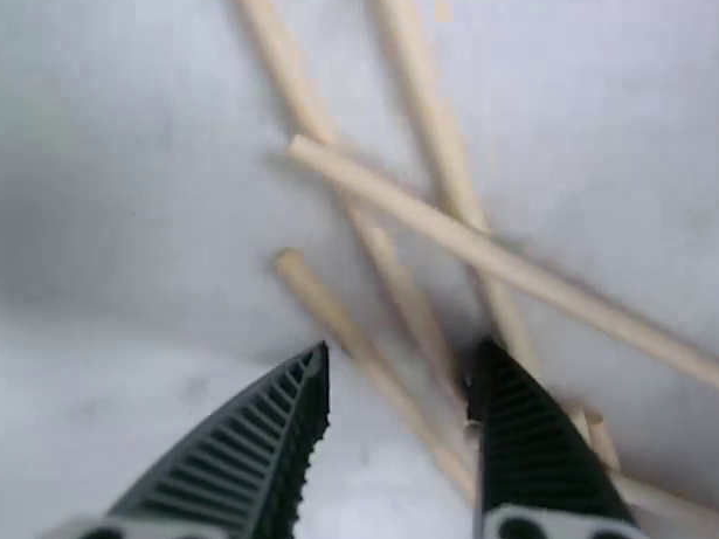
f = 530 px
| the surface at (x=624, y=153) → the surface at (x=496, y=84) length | 27 mm. |
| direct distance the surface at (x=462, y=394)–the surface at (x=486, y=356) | 13 mm. |
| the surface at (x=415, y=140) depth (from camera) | 94 mm. |
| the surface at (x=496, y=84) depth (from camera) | 88 mm. |
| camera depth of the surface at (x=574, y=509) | 82 mm. |
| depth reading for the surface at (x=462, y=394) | 125 mm. |
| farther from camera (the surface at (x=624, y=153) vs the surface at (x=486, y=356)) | The surface at (x=486, y=356). |
